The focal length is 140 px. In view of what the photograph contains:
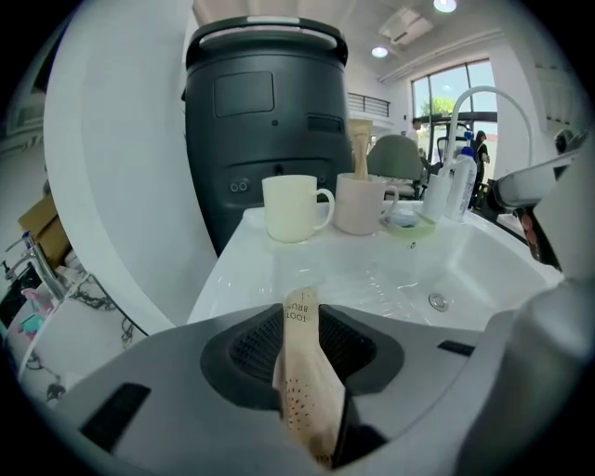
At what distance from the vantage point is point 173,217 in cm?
21.6

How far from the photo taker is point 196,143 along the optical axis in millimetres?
287

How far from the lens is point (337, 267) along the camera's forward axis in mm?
170

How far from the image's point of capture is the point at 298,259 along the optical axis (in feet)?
0.59

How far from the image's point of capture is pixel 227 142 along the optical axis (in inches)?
11.87

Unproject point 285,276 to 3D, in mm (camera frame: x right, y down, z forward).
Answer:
(-15, 45, 152)

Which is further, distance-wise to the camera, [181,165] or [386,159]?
[386,159]

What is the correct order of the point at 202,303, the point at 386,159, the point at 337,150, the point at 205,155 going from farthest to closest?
the point at 386,159 > the point at 337,150 > the point at 205,155 > the point at 202,303

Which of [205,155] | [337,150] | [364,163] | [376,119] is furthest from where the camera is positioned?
[376,119]

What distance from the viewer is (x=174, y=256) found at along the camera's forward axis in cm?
21.1

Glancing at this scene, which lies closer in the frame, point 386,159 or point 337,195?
point 337,195

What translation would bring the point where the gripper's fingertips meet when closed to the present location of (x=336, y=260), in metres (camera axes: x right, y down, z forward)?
(0.040, -0.021, 0.070)

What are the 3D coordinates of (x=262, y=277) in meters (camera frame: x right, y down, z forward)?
(-0.041, 0.045, 0.147)

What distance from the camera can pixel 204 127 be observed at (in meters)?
0.27

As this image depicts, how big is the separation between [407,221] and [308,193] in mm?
213

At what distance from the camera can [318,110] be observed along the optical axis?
31.3 cm

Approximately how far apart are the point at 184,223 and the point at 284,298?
27.8cm

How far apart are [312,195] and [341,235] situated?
8.6 cm

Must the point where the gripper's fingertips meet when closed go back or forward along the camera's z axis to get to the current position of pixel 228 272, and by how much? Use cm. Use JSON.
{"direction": "forward", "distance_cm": 3.7}

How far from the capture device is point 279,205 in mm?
191

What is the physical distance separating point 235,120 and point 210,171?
15.1 cm

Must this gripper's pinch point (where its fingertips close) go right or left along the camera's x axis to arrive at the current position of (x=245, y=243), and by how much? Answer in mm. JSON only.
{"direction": "left", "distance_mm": 88}

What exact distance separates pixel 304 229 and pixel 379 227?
154 mm

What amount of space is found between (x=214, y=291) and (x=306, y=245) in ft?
0.44

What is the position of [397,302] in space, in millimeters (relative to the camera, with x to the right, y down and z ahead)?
(99, 68, 118)

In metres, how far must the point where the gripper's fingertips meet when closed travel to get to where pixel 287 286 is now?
0.04

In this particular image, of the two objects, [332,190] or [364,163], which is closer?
[364,163]
